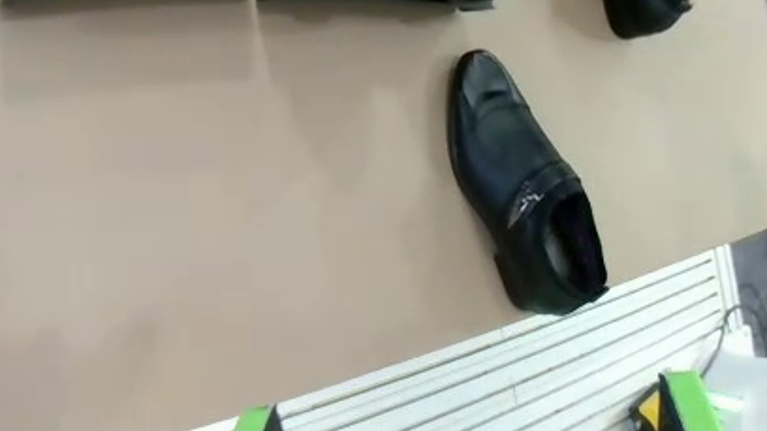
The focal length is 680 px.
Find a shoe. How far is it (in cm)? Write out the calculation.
Location: (525, 192)
Edges: (463, 58), (576, 308)
Size in the image = √((576 - 463)² + (308 - 58)²) = 274 px
Physical size ≈ 26.9 cm
Depth = focal length × physical size / size in the image = 680 × 26.9 / 274 = 66.8 cm
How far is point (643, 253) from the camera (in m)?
0.822
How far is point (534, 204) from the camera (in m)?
0.620
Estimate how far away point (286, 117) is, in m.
0.577
